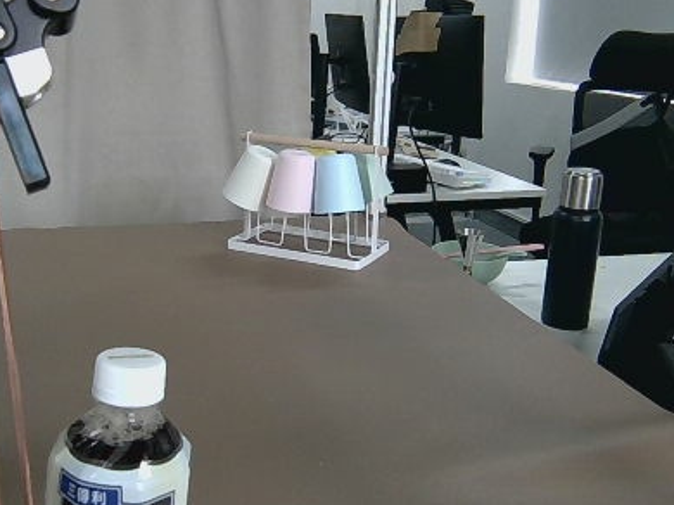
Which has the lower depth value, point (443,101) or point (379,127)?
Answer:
point (379,127)
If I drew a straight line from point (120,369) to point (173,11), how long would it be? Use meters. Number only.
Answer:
1.68
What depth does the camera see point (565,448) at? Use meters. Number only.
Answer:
0.71
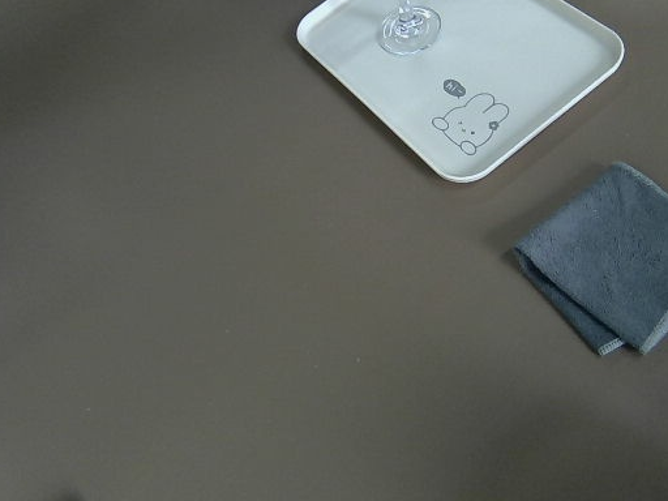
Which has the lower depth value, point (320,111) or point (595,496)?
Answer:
point (595,496)
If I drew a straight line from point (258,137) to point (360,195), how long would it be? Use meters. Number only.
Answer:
0.15
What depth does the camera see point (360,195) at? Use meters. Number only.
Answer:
0.58
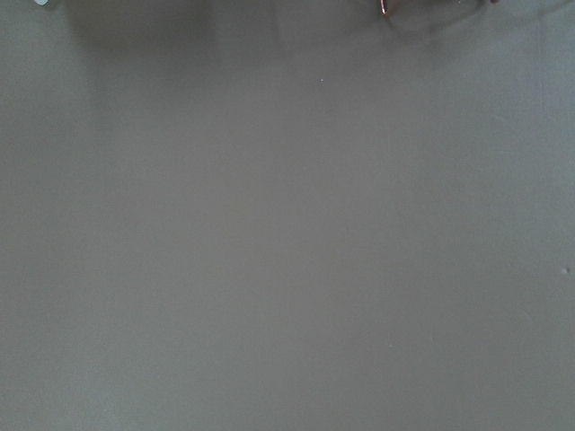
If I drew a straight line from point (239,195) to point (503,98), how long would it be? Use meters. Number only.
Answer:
0.23
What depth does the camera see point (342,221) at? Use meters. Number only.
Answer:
0.35
